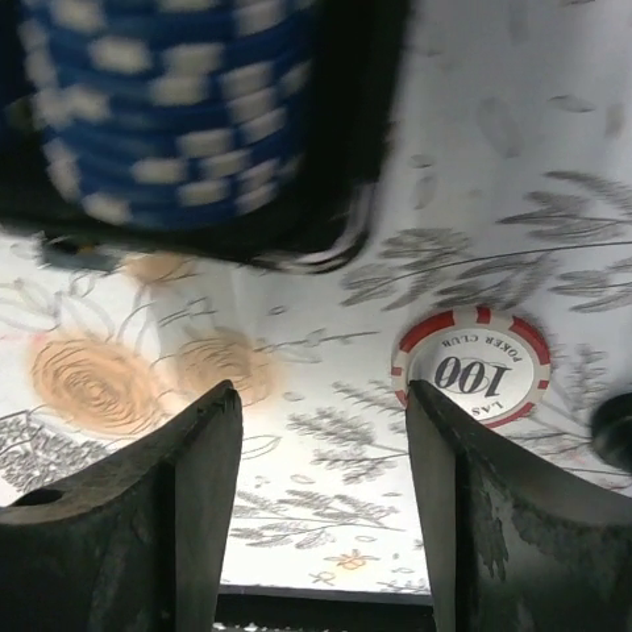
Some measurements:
Q1. Is the red-and-white chip further left than the gripper is? (Y/N)
A1. N.

Q2. How far ahead of your fingertips is the red-and-white chip, counting only the way the gripper faces?
A2. 0.6cm.

